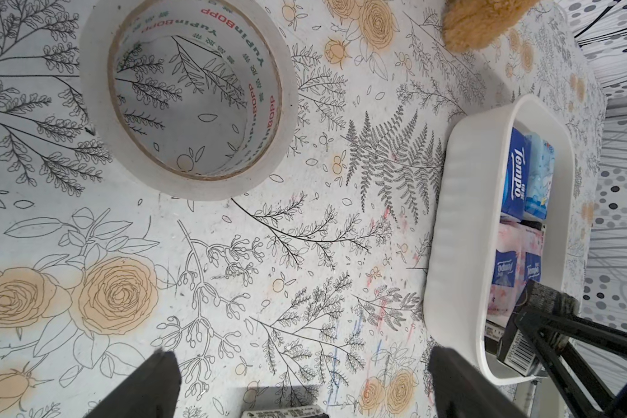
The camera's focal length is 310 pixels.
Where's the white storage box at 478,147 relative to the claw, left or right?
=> right
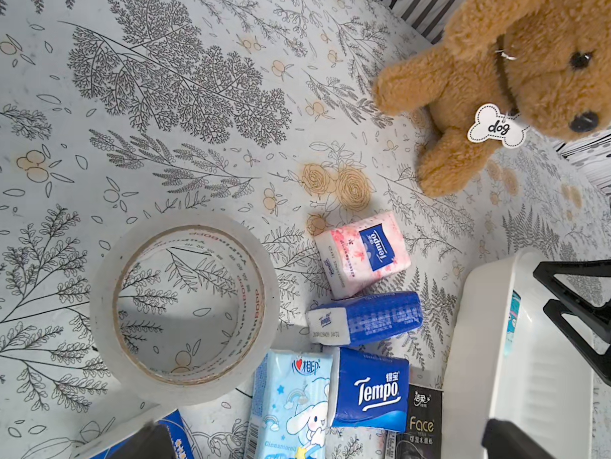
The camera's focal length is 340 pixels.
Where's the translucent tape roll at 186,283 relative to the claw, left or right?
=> left
